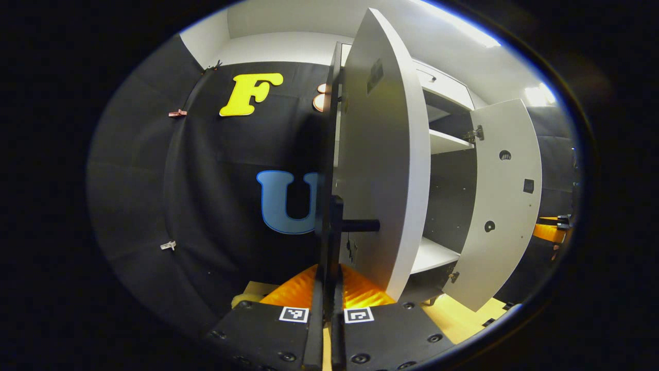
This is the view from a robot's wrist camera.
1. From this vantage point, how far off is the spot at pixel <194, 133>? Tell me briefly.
Roughly 381 mm.
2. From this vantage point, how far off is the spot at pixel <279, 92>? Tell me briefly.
Roughly 422 mm.
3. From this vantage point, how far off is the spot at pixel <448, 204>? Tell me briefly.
Roughly 336 mm.
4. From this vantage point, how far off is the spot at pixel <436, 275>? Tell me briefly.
Roughly 308 mm.
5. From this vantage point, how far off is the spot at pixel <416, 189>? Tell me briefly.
Roughly 87 mm.
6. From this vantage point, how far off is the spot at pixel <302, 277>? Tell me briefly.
Roughly 102 mm.
